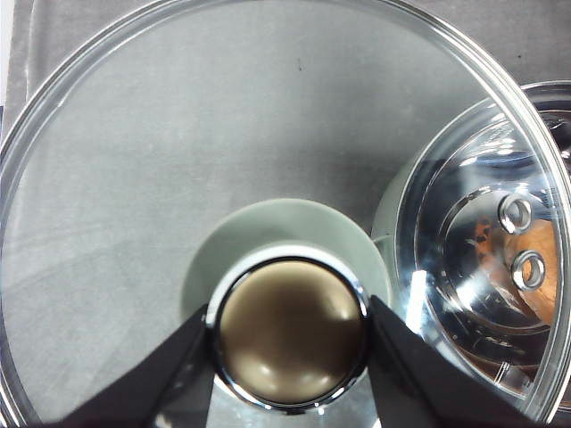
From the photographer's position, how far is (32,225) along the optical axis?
18.20 inches

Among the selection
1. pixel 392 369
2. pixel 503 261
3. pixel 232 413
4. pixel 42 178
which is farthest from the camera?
pixel 42 178

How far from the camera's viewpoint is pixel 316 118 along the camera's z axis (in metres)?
0.45

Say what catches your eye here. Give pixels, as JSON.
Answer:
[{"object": "glass lid", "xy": [179, 134]}]

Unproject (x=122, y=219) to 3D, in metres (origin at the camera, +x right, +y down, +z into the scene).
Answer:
(-0.195, 0.007, 0.454)

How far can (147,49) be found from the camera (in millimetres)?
489

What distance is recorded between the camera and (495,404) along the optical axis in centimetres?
7.2

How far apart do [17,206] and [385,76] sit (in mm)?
445

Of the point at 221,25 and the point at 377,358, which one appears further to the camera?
the point at 221,25

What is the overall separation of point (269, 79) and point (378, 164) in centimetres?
15.9

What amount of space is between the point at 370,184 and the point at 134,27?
0.32m

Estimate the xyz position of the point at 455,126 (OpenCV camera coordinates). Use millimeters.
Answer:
(116, -64, 298)

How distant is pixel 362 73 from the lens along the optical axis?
45.6 centimetres

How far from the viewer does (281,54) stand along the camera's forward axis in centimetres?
47.0

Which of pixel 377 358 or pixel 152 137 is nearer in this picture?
pixel 377 358

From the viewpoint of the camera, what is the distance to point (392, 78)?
452 millimetres

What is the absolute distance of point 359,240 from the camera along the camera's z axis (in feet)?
0.42

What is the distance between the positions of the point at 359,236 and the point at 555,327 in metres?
0.11
